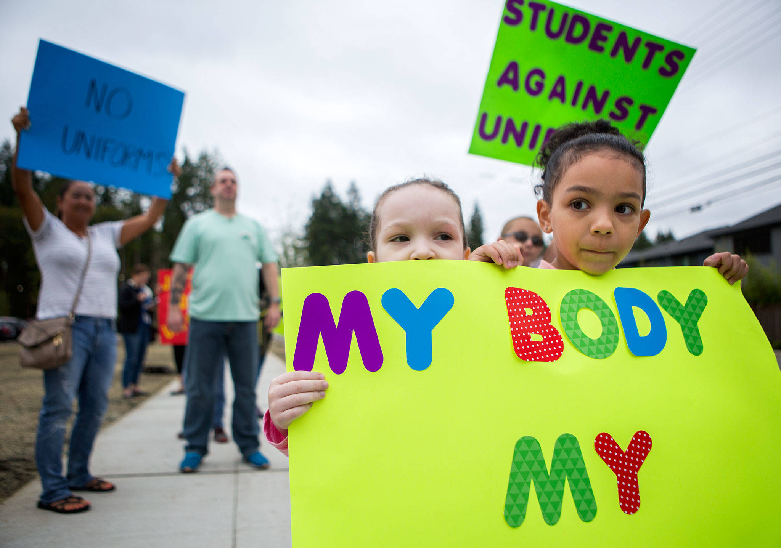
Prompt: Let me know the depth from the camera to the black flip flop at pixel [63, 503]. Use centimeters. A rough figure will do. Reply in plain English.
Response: It's 223 cm away.

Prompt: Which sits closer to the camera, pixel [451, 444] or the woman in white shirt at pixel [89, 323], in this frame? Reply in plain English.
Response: It looks like pixel [451, 444] is nearer.

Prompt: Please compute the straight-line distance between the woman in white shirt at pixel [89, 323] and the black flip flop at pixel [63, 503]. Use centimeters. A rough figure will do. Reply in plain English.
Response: Roughly 75 cm.

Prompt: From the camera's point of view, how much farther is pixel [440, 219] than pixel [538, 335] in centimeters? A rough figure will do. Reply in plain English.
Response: 18 cm, approximately.

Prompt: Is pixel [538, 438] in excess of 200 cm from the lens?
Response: No

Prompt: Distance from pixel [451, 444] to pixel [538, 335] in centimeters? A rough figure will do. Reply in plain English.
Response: Somewhere around 27 cm.

